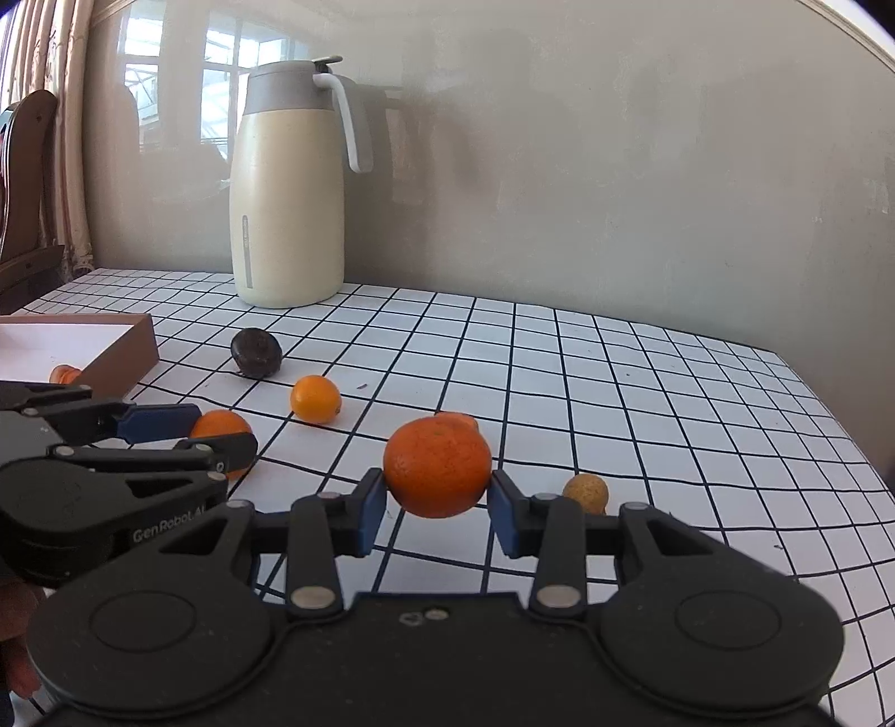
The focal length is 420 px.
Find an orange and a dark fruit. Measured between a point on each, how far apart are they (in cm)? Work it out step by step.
Orange: at (436, 460), depth ≈ 13.4 cm
Dark fruit: at (256, 352), depth ≈ 29.8 cm
Gap across the image ≈ 14.5 cm
Depth gap = 29.8 - 13.4 = 16.4 cm
Total distance = √(gap across the image² + depth gap²) = √(14.5² + 16.4²) = 21.9 cm
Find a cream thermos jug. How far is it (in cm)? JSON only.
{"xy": [287, 188], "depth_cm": 37.1}
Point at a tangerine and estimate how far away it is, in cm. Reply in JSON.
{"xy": [218, 423], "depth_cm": 20.0}
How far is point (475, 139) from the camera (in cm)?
43.5
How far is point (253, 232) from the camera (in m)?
0.39
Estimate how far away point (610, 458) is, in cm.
25.6
